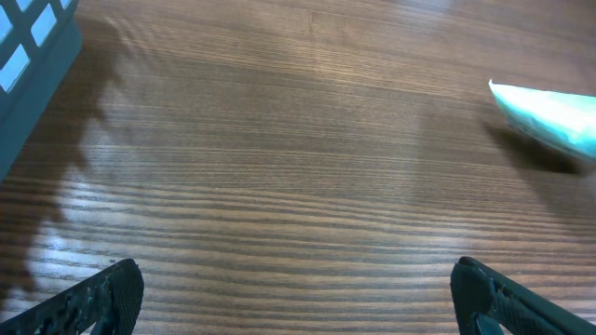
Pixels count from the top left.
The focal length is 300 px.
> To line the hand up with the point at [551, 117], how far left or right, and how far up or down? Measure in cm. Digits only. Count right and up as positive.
(+20.6, +0.2)
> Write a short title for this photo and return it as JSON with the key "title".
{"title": "Wooden Surface Seen Between Gripper Tips"}
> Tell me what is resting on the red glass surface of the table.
The surface isn't red glass; it's brown with a wood grain, and a pale turquoise item is on it at the right.
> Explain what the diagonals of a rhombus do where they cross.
They bisect each other at right angles.
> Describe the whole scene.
A brown wood-grain surface fills most of the view. Part of a dark blue-grey item with a lattice of openings shows at the upper left, and a pale turquoise item is at the right edge. Two dark gripper tips poke in at the bottom corners.
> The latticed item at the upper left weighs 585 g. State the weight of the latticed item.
585 g
